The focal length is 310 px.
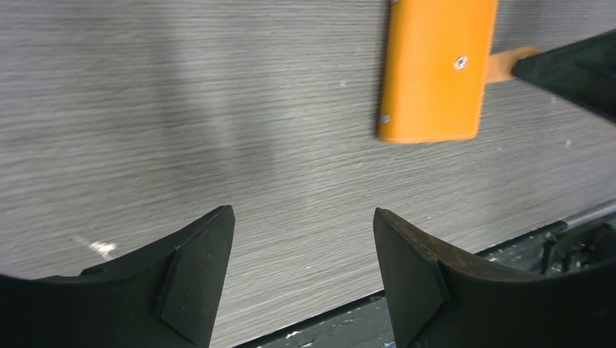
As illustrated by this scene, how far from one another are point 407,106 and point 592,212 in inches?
14.25

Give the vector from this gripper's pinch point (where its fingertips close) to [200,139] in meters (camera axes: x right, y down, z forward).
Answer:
(-0.056, -0.038, 0.022)

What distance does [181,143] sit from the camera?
0.17m

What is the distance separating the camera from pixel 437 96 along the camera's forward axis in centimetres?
20.7

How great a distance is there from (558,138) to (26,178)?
42.7cm

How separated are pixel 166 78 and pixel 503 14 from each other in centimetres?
24.8

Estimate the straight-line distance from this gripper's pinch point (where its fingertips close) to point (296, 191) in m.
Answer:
0.06

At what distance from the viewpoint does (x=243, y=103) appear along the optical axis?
17.6 cm

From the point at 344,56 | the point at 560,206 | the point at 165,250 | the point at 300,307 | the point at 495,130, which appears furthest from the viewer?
the point at 560,206

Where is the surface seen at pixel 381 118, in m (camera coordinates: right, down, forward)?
(0.049, -0.037, 0.207)

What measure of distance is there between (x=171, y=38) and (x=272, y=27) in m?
0.05

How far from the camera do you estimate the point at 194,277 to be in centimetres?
10.1

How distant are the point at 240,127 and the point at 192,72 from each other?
3.8 cm

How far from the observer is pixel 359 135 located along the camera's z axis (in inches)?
8.43

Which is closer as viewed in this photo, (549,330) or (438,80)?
(549,330)

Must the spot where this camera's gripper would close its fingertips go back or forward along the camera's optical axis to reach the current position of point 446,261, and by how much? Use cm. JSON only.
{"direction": "back", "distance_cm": 6.8}

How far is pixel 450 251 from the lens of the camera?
90mm

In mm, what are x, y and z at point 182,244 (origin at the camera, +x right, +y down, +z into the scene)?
(-38, 21, 95)

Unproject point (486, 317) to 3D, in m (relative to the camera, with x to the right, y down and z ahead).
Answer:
(0.033, 0.027, 0.058)

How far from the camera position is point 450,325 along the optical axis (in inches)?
2.85

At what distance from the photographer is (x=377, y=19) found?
19.5 centimetres

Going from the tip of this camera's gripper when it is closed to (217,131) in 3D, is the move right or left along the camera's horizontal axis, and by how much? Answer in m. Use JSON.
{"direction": "left", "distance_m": 0.047}

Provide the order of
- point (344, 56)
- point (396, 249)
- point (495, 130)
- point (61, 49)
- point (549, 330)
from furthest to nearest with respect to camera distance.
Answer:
point (495, 130) > point (344, 56) > point (61, 49) > point (396, 249) > point (549, 330)

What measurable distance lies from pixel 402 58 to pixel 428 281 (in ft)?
0.49

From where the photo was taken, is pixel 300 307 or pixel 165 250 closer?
pixel 165 250

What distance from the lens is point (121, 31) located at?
143 mm

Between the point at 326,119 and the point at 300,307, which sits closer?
the point at 326,119
